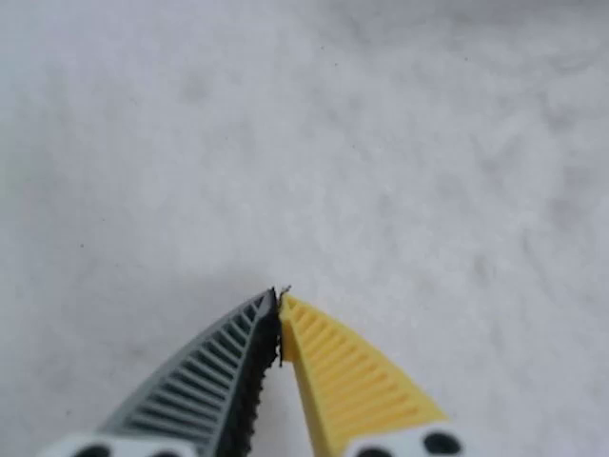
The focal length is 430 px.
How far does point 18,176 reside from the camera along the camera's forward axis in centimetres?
15.9

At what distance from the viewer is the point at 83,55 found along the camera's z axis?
0.550ft

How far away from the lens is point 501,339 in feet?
0.42

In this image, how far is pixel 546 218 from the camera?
0.437 ft

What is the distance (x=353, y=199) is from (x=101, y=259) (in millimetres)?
88

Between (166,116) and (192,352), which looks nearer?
(192,352)

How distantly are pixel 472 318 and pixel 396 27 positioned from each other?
0.338ft

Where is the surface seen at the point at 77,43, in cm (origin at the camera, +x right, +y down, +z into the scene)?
(-8.9, -7.3, 16.9)

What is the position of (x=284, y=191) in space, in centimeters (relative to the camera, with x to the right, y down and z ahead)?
(-0.7, -1.2, 14.5)

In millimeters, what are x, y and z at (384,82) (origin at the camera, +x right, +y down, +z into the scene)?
(28, -51, 150)

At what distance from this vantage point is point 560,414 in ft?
0.40

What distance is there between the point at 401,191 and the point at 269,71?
6.5 centimetres

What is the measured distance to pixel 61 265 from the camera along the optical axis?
149 millimetres

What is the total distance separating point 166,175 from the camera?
0.498ft

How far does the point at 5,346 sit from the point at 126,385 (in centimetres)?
4.6

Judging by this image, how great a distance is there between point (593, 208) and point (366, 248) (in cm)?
7.0

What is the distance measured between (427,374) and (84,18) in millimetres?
183

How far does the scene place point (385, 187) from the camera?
14.1 cm

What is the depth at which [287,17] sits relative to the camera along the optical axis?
0.525ft

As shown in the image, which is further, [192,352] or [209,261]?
[209,261]
